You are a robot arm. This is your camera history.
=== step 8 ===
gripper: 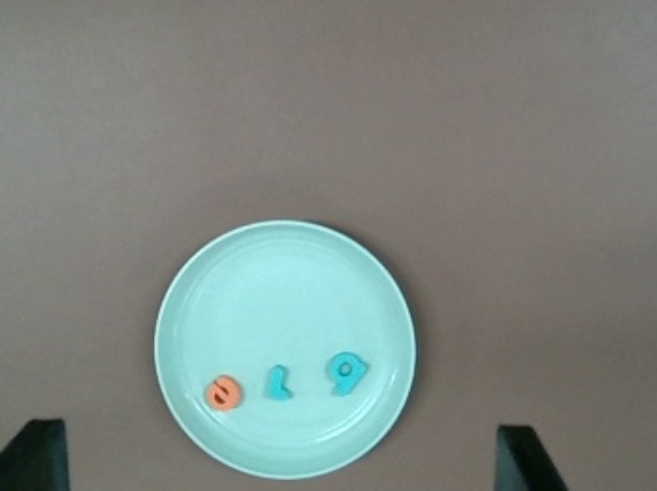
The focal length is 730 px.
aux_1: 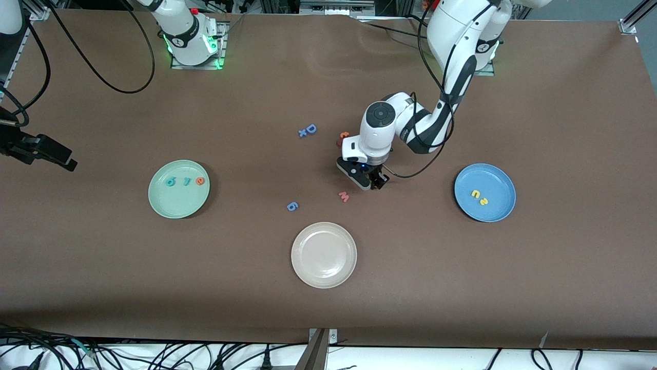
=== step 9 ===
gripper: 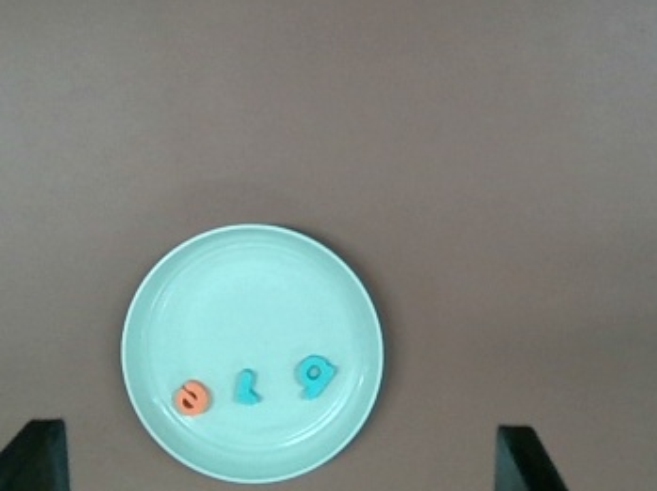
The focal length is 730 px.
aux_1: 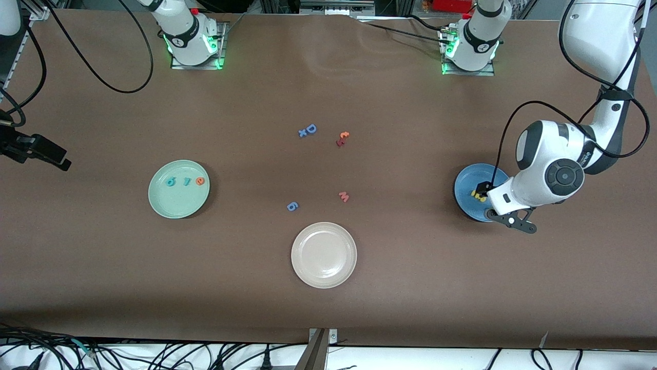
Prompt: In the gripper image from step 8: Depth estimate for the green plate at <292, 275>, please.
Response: That's 57.0 centimetres.

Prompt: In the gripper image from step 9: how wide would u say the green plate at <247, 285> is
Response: Roughly 20.0 centimetres.

